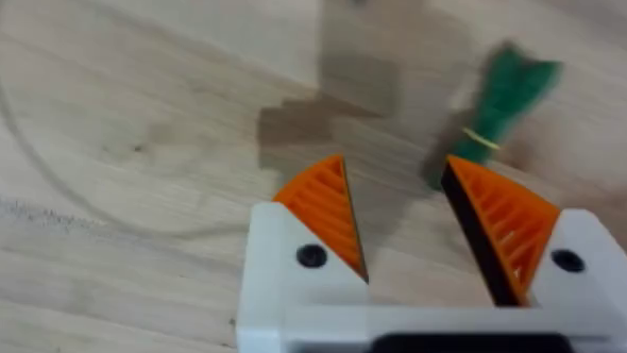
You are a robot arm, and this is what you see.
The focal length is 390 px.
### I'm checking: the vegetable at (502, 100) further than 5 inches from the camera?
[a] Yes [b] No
[a]

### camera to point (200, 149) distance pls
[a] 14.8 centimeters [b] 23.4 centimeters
[b]

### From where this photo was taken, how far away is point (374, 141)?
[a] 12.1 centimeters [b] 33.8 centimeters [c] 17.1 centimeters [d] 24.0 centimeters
[d]

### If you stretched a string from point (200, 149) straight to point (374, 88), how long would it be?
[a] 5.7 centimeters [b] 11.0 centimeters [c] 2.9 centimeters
[b]

